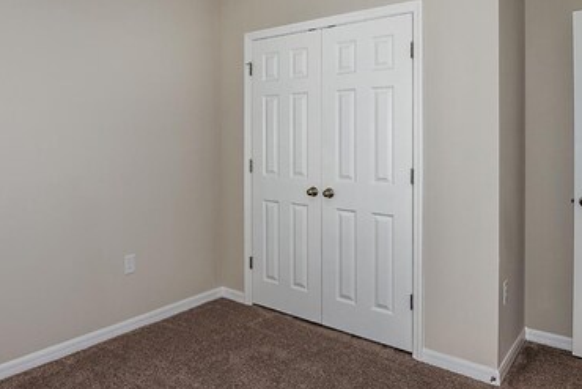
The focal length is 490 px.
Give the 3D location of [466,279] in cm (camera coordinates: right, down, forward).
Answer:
(95, 46, 292)

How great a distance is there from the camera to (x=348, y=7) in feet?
10.4

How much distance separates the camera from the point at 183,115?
11.6 feet

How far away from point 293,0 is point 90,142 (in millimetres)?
1702

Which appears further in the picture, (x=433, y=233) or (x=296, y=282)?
(x=296, y=282)

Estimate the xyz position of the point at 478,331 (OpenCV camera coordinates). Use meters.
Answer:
(0.99, 0.72, 2.88)

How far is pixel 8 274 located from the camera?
2554 millimetres

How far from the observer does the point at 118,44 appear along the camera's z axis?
3027 millimetres

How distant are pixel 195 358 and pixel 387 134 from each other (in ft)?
5.76

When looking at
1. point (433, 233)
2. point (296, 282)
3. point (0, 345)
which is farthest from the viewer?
point (296, 282)

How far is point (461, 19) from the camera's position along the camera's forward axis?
2.78m

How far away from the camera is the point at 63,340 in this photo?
2.86 metres

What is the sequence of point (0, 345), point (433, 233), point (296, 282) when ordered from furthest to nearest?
point (296, 282), point (433, 233), point (0, 345)

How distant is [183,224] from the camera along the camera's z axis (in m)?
3.63

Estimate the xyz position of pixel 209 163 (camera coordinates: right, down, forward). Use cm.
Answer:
(-64, -25, 381)

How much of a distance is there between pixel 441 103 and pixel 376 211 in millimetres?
758

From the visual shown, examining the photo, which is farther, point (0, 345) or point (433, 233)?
point (433, 233)

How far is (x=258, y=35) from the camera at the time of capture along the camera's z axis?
3.58 metres

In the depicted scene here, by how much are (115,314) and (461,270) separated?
212 centimetres

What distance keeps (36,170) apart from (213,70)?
1658 millimetres

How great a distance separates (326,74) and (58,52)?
5.56 feet

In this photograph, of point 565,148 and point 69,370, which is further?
point 565,148

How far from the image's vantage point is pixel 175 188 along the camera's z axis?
3.53 meters
